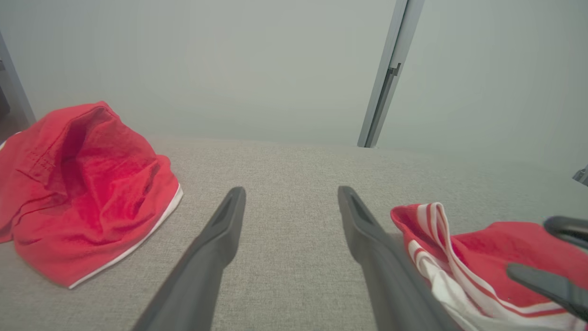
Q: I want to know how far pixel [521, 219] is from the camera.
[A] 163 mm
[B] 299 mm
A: B
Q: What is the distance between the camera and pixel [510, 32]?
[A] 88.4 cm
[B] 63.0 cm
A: B
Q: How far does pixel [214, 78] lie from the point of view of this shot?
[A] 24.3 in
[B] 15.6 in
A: A
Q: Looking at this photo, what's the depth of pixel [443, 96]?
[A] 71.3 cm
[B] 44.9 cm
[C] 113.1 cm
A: A
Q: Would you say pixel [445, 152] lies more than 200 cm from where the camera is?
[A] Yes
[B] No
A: B
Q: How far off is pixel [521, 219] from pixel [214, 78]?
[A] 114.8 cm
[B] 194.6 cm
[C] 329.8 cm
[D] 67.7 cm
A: D
